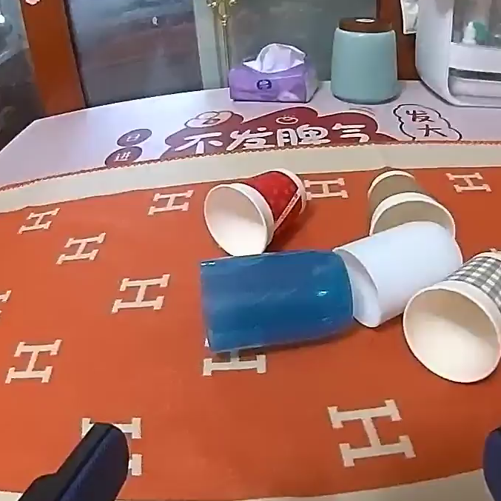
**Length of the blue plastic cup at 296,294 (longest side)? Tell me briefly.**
Roughly 0.104 m at its longest.

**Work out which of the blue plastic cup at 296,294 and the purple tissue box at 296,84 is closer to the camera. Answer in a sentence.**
It looks like the blue plastic cup is nearer.

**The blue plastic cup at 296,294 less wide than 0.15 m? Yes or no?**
yes

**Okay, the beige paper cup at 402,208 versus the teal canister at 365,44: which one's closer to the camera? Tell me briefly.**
The beige paper cup.

